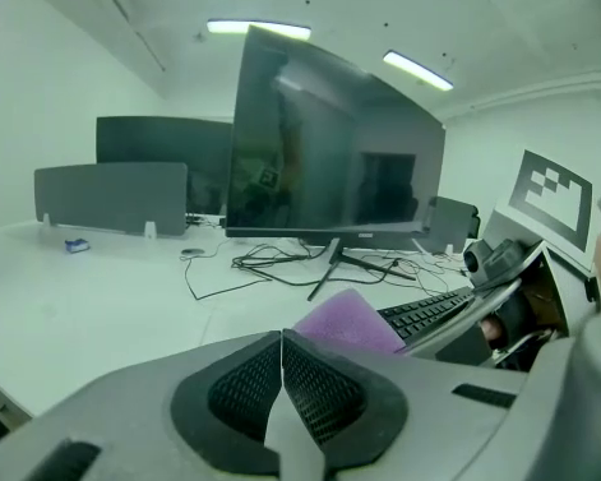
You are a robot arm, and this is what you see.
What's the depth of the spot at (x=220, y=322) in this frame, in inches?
Approximately 9.6 in.

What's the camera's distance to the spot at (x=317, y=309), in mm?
Approximately 126 mm.

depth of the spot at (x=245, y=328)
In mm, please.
Roughly 242 mm from the viewpoint.

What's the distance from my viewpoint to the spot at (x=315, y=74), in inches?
That's 10.9 in.

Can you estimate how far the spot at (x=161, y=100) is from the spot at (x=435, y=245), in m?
I get 4.251 m.

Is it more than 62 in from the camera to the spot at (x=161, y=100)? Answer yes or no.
yes

